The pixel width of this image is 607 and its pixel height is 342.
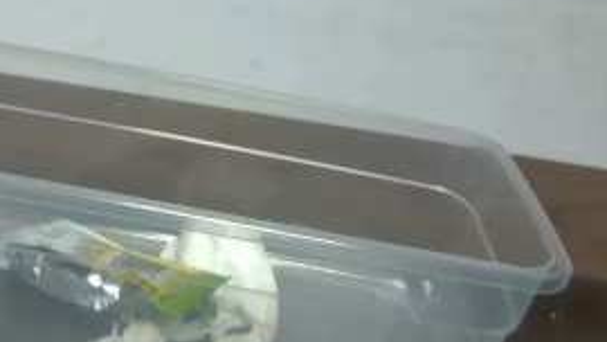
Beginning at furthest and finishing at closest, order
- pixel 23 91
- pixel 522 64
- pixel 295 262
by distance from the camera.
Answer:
pixel 522 64 → pixel 23 91 → pixel 295 262

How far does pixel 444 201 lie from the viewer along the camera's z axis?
393mm

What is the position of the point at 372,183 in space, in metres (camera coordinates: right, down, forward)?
(0.035, 0.007, 0.395)

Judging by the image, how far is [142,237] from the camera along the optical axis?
0.897 ft

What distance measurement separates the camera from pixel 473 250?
0.37 meters

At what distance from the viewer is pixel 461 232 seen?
381 millimetres

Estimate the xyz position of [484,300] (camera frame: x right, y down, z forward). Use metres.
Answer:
(0.067, 0.049, 0.283)

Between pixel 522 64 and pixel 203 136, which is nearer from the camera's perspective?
pixel 203 136

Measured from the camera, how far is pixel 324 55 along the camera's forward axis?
1.954ft

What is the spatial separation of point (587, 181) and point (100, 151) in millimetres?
417

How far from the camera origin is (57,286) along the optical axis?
0.29 metres

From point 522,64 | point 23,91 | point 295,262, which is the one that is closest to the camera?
point 295,262

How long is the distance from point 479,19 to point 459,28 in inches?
0.64

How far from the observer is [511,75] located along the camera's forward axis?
2.021 ft

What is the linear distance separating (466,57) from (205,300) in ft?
1.25

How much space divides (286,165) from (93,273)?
0.14 meters

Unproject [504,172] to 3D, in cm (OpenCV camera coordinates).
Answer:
(9.3, 0.1, 35.7)

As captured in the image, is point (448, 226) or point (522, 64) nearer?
point (448, 226)

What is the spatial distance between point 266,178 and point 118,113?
87mm

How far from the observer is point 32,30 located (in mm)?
568

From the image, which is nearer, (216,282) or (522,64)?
(216,282)

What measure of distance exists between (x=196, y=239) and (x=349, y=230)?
14.9cm

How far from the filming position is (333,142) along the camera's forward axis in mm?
387
